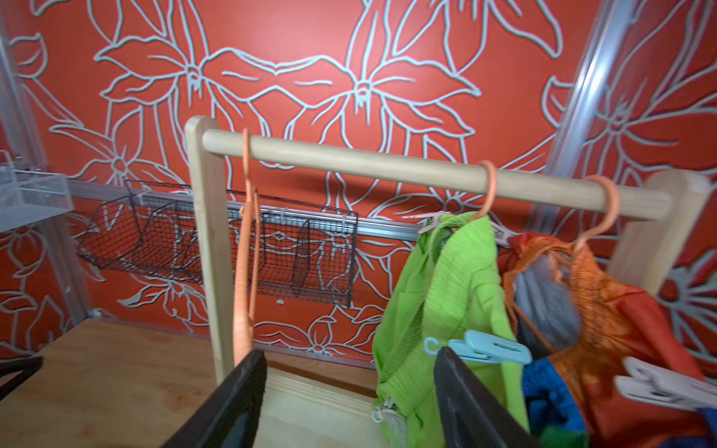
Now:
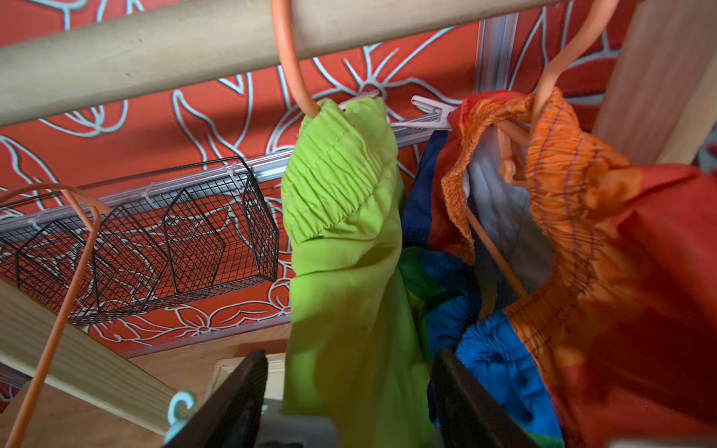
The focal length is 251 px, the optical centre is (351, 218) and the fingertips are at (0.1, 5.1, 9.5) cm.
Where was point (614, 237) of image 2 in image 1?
[614, 313]
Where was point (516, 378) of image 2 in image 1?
[556, 398]
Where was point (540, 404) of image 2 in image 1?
[572, 411]
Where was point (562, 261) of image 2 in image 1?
[585, 327]
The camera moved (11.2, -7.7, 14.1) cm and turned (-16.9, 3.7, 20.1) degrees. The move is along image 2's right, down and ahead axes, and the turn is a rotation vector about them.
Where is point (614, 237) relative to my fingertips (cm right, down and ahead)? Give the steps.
In image 1: (614, 313)
Lens distortion: small, but non-square pixels can throw off triangulation
Depth by eye ≈ 10.7 cm
Right of the camera = (x - centre x) * depth / focal length = (614 - 351) * 10.7 / 251 = 11.2 cm
Down from the camera = (y - centre y) * depth / focal length = (237 - 218) * 10.7 / 251 = 0.8 cm
Offset = (right, down, depth) - fingertips = (11.2, 0.8, 10.7) - (0.1, 5.1, 9.5) = (11.1, -4.3, 1.2) cm
Between the fingers? no
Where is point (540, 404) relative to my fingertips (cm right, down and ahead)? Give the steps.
In image 1: (572, 411)
Lens distortion: small
Corrected for the turn = (572, 411) rotated by (16.9, -3.7, -20.1) degrees = (554, 241)
Parallax in y = 241 - 404 = -163 px
Pixels from centre = 241 - 218 = 23 px
Depth = (focal length * move down - pixels from centre * move ahead) / parallax = (251 * (-7.7) - 23 * 14.1) / (-163) = (-1932.7 - 324.3) / (-163) = -2257 / (-163) = 13.8 cm
Right of the camera ≈ 10.4 cm
Down from the camera ≈ 9.6 cm
Offset = (right, down, depth) - fingertips = (10.4, 9.6, 13.8) - (0.1, 5.1, 9.5) = (10.3, 4.5, 4.3) cm
Between the fingers? no
